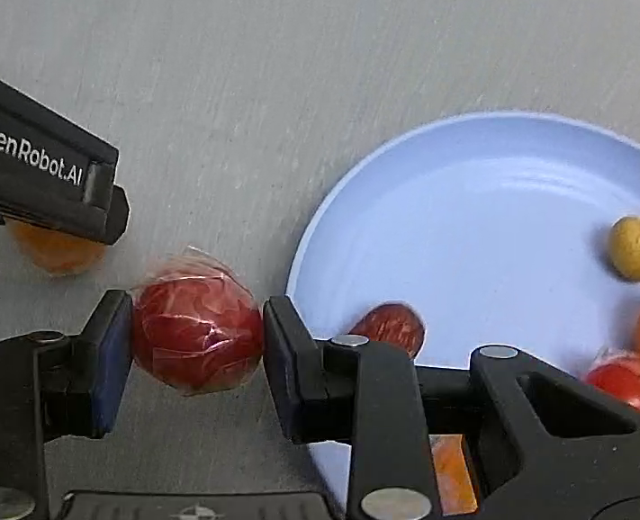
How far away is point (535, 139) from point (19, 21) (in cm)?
27.9

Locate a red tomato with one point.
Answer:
(629,379)

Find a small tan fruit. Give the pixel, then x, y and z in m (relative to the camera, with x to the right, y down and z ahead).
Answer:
[636,246], at (0.126, -0.001, 0.247)

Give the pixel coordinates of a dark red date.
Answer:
[390, 327]

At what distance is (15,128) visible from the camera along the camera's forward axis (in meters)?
0.108

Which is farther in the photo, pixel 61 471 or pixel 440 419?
pixel 61 471

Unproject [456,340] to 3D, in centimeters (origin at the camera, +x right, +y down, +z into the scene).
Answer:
(5.0, 3.0, 24.3)

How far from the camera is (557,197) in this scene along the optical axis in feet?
0.908

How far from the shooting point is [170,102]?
304 mm

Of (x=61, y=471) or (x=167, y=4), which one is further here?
(x=167, y=4)

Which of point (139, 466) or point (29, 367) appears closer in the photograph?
point (29, 367)

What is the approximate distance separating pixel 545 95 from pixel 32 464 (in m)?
0.314

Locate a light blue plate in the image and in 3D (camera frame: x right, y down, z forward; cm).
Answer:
[492,179], at (7.3, -3.2, 27.7)

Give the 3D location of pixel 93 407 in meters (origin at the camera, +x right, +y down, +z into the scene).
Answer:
(-0.032, 0.022, 0.094)

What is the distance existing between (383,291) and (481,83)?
0.137 meters

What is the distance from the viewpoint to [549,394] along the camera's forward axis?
0.292 feet

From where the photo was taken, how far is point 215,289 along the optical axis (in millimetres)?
138

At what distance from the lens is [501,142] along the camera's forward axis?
10.85 inches

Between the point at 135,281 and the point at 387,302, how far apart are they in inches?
3.71

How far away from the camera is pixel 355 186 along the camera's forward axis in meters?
0.251

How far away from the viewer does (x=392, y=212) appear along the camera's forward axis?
26.3 centimetres
